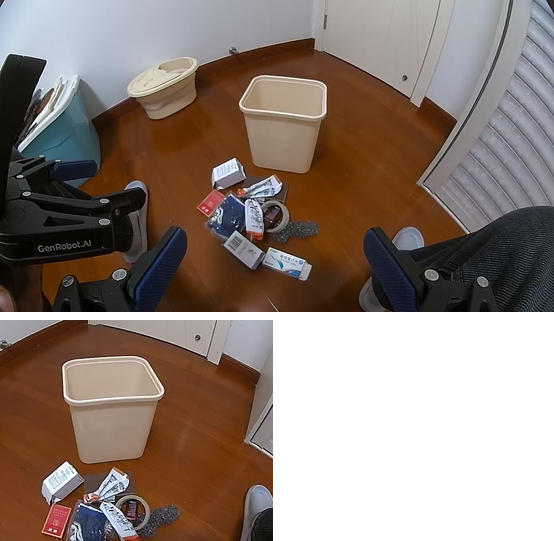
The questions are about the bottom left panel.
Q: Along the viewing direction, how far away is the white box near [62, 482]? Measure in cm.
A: Estimated at 64.3 centimeters.
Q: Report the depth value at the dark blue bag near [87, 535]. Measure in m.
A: Roughly 0.571 meters.
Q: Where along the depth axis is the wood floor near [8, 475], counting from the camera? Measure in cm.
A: About 67.8 centimeters from the camera.
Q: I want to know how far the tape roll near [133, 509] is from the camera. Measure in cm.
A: Looks like 65.6 centimeters.
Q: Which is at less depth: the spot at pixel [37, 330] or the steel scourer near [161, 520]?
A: Looks like the steel scourer near [161, 520].
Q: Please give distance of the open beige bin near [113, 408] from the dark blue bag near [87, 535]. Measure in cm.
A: roughly 35.3 centimeters
